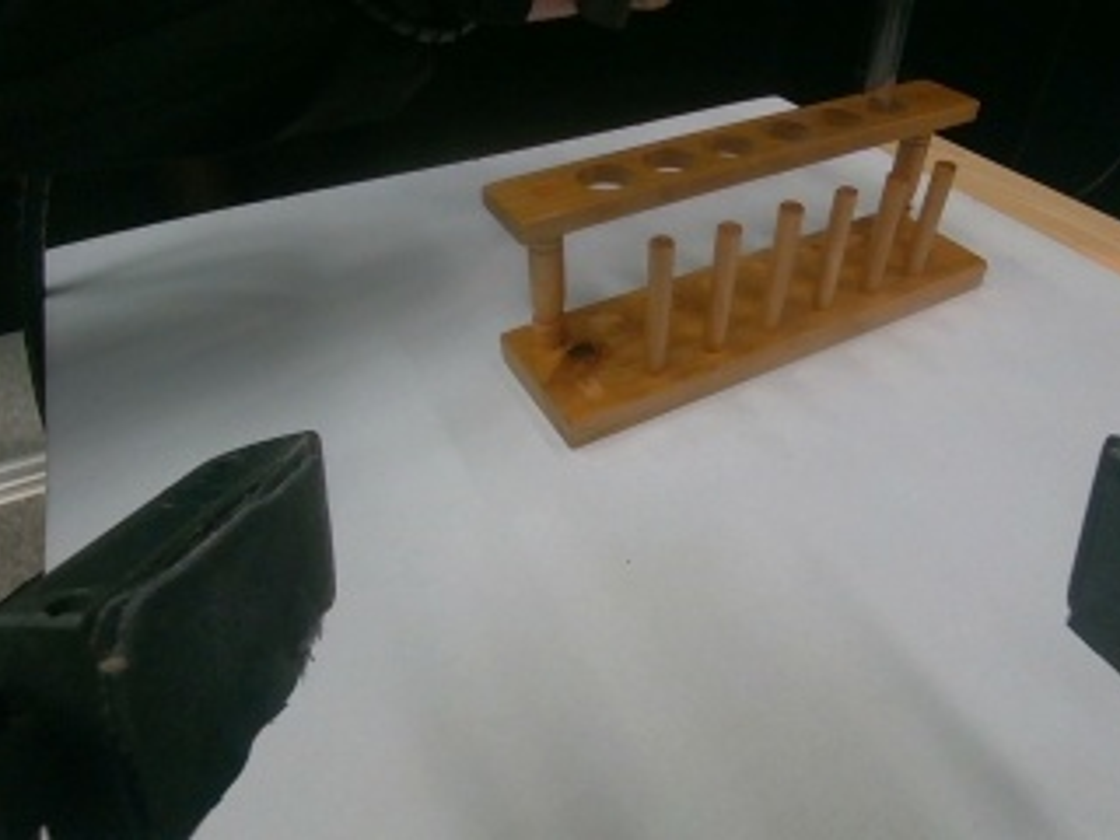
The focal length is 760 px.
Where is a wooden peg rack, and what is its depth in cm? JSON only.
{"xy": [614, 358], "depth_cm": 32.3}
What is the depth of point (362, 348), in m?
0.355
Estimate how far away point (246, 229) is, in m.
0.441
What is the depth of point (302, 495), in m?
0.080
